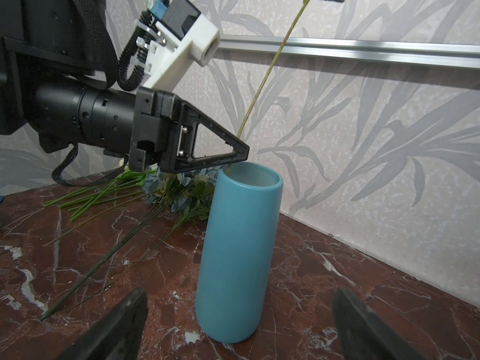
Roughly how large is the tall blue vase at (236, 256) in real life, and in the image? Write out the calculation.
Actual span: about 22.0 cm
Endpoints: (220, 341), (254, 163)
Span in pixels = sqrt((254 - 220)^2 + (341 - 163)^2) = 181 px
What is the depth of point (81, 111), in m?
0.181
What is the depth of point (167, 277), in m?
0.350
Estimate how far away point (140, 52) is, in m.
0.196
